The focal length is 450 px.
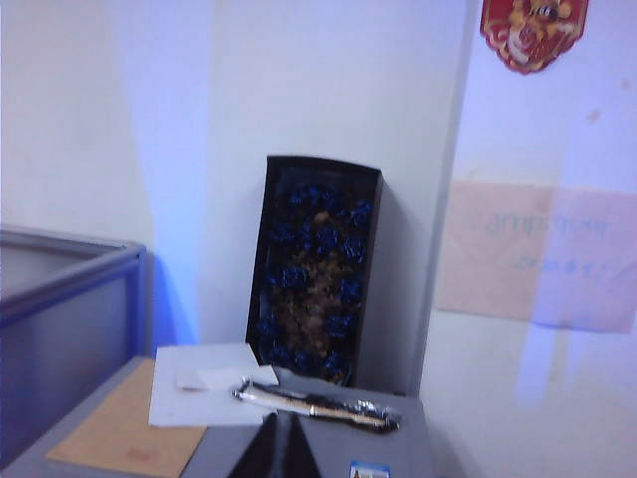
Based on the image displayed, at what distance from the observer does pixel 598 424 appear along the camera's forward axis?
730 millimetres

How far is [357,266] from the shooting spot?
853 millimetres

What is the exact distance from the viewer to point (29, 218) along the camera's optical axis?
107.8 cm

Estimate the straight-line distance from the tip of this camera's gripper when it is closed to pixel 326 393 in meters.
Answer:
0.616

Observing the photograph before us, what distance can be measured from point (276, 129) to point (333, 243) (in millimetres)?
270

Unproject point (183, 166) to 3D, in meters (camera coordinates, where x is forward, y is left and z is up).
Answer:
(0.984, 0.305, 0.153)

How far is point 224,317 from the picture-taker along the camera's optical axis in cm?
103.2

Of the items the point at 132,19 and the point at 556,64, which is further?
the point at 132,19

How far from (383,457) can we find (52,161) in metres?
0.956

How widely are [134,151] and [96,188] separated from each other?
0.132m

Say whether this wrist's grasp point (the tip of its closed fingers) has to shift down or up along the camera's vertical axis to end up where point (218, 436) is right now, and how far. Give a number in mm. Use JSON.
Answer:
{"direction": "down", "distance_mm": 202}

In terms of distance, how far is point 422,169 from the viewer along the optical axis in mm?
896

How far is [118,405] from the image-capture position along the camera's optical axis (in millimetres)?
582

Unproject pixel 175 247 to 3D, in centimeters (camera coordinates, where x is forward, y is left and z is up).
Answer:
(102.2, 33.5, -2.2)

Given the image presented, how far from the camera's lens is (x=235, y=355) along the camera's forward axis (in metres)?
0.748

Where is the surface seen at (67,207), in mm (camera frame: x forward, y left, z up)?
(1053, 595, 69)

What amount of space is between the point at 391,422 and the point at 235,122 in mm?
656

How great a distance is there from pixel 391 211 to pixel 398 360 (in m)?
0.321

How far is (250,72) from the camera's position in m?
0.922

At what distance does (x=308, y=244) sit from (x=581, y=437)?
56.5cm

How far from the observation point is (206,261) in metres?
1.015

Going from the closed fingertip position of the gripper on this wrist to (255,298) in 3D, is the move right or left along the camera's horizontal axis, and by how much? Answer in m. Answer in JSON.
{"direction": "left", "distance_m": 0.121}

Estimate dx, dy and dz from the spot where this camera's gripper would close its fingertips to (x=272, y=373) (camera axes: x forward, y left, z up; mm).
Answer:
(600, 71, -172)

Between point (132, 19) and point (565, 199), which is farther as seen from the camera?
point (132, 19)

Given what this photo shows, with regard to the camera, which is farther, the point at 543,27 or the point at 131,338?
the point at 131,338
